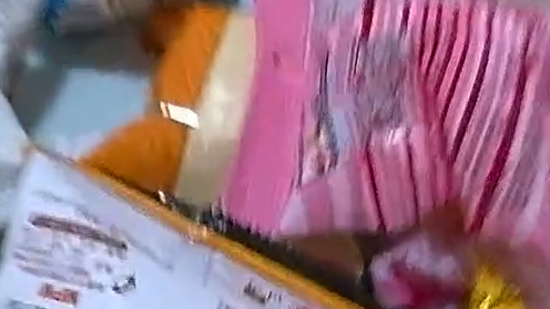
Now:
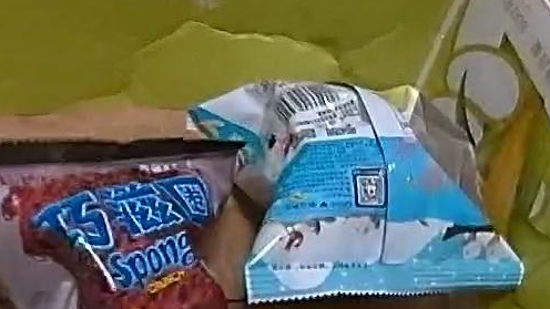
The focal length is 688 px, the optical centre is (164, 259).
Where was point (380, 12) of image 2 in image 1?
out of view
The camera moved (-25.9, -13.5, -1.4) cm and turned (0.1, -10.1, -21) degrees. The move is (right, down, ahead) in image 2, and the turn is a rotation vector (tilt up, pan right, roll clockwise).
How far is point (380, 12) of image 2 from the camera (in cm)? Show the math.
In image 1: out of view, so can't triangulate
Depth by eye ~ 29.9 cm
